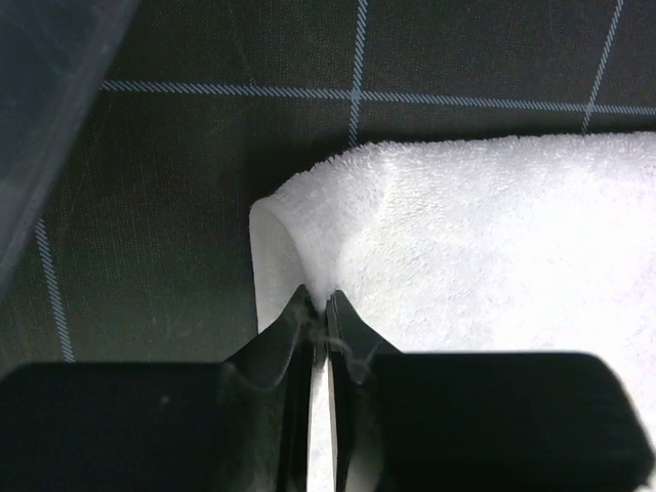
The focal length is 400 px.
**Question:** Which lies at the greater depth: the spot at pixel column 157, row 288 or the spot at pixel column 453, row 301?
**Answer:** spot at pixel column 453, row 301

**Question:** In this picture, how far from the camera is the spot at pixel column 86, row 100, in m? Just the number.
**Answer:** 0.120

**Question:** Is the spot at pixel column 16, row 212 less than 0.1 m away from where the picture was taken? Write 1 for yes and 0 for no.
**Answer:** 0

**Question:** Which object, the spot at pixel column 479, row 204 or the spot at pixel column 231, row 83, has more distance to the camera?
**Answer:** spot at pixel column 479, row 204

**Question:** The spot at pixel column 169, row 43: less than 0.2 m from camera? Write 1 for yes and 0 for no.
**Answer:** 1

**Question:** What distance is there between the spot at pixel column 169, row 43 and the spot at pixel column 16, row 212, in m? Just the number.
**Answer:** 0.072

